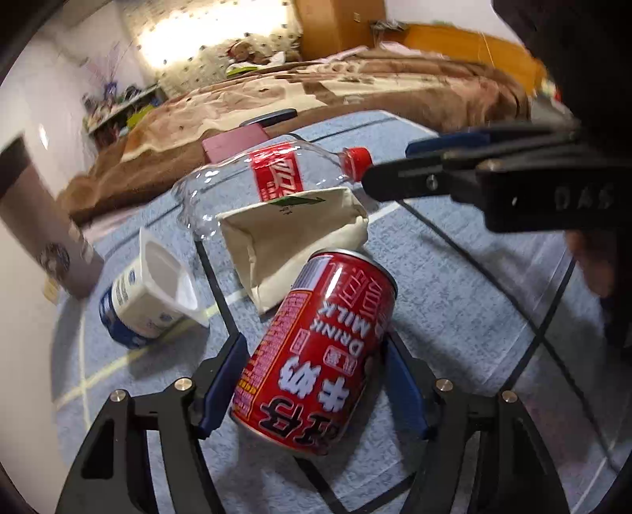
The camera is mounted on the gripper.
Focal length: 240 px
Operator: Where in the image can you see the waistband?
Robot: waistband not visible
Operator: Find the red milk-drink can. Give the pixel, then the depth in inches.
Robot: column 316, row 356, 3 inches
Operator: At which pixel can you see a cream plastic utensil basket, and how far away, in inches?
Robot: not in view
